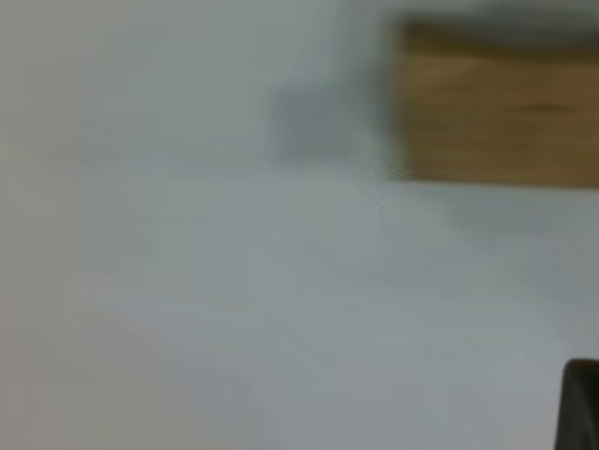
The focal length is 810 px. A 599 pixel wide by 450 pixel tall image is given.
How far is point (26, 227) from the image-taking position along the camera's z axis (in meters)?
0.27

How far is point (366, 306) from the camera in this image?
10.80 inches

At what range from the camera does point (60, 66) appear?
0.24m

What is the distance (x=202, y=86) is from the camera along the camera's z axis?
244 millimetres

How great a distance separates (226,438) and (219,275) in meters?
0.07

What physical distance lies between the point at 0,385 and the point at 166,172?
0.366 ft

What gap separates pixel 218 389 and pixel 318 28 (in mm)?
137

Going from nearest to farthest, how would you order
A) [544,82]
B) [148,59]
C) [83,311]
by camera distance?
[544,82]
[148,59]
[83,311]

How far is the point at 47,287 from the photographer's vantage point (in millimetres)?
285

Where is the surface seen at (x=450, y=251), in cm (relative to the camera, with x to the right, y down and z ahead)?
(4.9, 0.9, 26.2)

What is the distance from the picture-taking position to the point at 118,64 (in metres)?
0.24

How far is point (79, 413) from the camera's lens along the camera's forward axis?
309mm

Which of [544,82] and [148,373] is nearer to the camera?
[544,82]

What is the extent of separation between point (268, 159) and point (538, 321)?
10.5cm

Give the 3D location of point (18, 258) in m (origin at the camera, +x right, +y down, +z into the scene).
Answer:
(-0.095, 0.011, 0.280)

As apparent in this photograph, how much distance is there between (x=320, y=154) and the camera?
0.823 feet

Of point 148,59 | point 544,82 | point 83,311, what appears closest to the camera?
point 544,82

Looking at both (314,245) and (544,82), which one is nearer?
(544,82)

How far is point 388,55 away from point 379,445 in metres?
0.15

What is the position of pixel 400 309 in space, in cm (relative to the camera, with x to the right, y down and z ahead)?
(3.4, 2.8, 27.3)

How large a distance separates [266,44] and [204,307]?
0.10 metres

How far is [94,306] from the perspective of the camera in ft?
0.94
